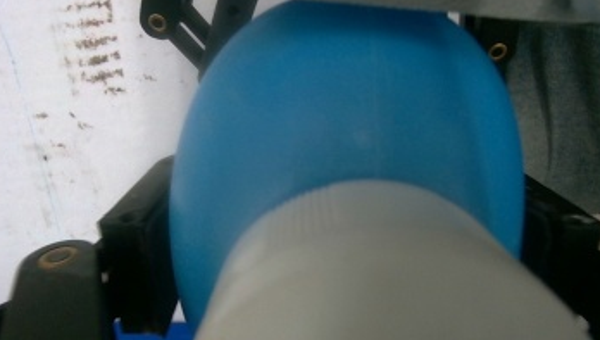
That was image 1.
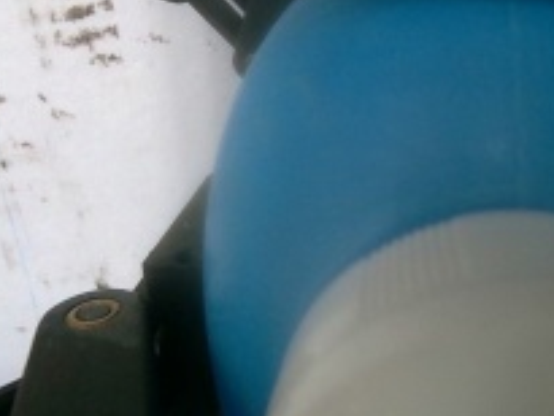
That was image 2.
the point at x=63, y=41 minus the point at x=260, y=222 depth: 18.7 cm.
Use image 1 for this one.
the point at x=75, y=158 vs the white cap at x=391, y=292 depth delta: 21.5 cm.
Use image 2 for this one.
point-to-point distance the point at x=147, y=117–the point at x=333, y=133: 21.1 cm.
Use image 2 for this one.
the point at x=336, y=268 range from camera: 8.2 cm.
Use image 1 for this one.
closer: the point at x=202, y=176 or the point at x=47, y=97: The point at x=202, y=176.
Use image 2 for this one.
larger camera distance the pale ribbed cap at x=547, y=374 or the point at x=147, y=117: The point at x=147, y=117.
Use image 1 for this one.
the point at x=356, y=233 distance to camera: 6.3 cm.
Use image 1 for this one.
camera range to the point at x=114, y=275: 9.1 cm.
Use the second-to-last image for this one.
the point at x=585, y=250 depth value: 9.0 cm.
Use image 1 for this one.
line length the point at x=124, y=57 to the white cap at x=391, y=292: 25.0 cm.
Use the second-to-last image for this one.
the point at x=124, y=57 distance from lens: 24.7 cm.
